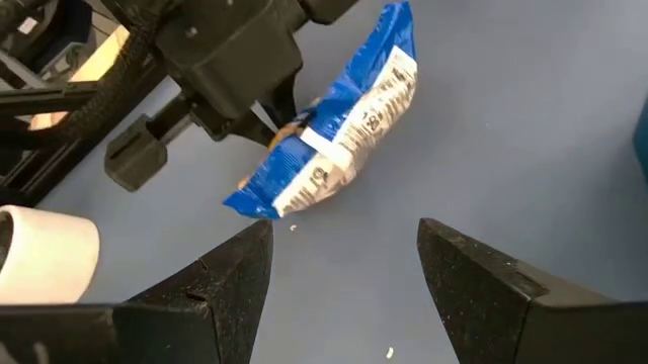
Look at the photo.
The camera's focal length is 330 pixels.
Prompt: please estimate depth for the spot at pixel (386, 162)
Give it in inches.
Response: 8.6

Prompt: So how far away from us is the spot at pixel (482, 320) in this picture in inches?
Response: 2.8

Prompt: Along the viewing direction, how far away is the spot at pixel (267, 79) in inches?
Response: 5.7

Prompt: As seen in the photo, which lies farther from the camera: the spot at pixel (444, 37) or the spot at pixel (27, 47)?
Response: spot at pixel (27, 47)

